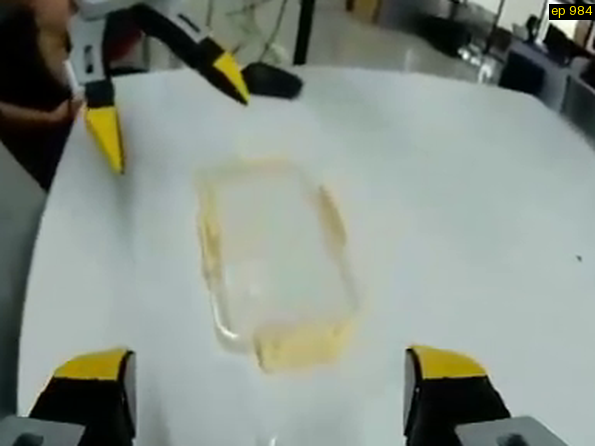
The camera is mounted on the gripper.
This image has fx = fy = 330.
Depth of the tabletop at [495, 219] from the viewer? 0.338 metres
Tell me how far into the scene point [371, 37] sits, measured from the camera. 3.471 metres
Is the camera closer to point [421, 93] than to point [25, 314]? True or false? False
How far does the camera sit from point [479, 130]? 0.500 metres
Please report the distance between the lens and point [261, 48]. 0.898 metres
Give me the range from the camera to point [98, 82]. 0.191 metres
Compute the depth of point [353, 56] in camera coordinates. 2.823 metres
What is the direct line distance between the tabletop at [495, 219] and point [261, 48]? 0.845 metres
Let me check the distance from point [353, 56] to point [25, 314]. 3.217 metres
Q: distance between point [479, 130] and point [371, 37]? 3.681 metres
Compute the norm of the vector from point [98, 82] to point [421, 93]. 0.555 metres
